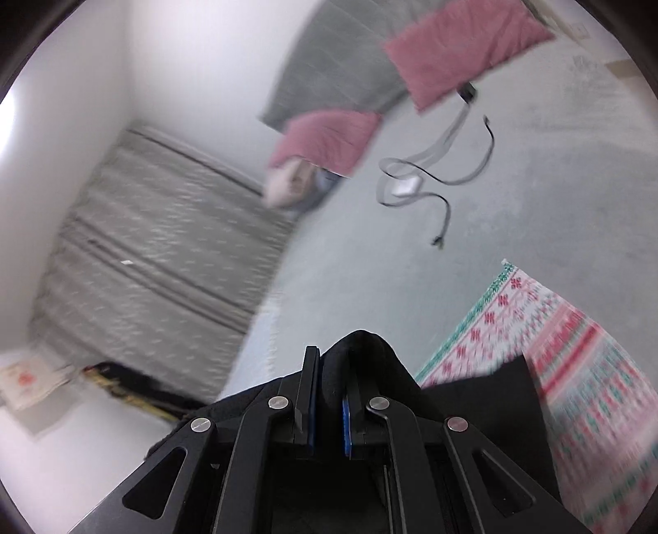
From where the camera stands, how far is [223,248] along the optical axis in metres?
2.15

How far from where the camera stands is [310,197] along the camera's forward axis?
1273 millimetres

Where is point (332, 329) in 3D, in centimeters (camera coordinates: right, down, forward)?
(0.5, 9.9, 60.7)

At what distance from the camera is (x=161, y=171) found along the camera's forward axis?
186.5cm

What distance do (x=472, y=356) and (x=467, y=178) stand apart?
0.34 m

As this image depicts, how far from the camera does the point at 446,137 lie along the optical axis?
20.86 inches

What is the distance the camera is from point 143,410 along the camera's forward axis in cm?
168.4

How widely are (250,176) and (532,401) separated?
2.60 metres

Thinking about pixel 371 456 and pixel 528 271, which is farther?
pixel 528 271

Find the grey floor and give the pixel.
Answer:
(555,185)

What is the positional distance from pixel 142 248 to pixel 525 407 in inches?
98.79

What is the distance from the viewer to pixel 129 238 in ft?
5.70

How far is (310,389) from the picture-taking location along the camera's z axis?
86mm

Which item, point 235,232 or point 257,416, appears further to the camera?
point 235,232

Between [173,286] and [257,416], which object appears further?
[173,286]

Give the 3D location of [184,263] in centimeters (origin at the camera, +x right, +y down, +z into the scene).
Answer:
(-127.9, -21.9, 198.5)

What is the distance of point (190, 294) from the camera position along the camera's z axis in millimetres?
1999

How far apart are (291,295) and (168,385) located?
69.44 inches
